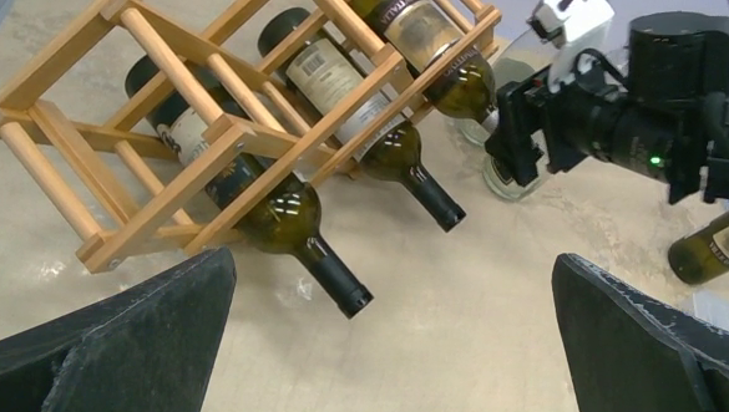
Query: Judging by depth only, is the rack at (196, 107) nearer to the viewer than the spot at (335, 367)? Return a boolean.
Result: true
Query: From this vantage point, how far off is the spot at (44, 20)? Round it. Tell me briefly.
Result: The spot at (44, 20) sits 60 centimeters from the camera.
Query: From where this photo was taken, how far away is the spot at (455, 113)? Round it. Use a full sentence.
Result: The spot at (455, 113) has a depth from the camera of 56 centimeters.
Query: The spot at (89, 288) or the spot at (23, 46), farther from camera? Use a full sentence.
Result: In terms of distance to the camera, between the spot at (89, 288) and the spot at (23, 46) the larger belongs to the spot at (23, 46).
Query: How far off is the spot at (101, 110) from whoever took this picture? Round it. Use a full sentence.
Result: Measured from the camera, the spot at (101, 110) is 57 centimeters away.
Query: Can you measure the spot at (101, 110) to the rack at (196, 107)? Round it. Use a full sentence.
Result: distance from the spot at (101, 110) to the rack at (196, 107) is roughly 29 centimeters
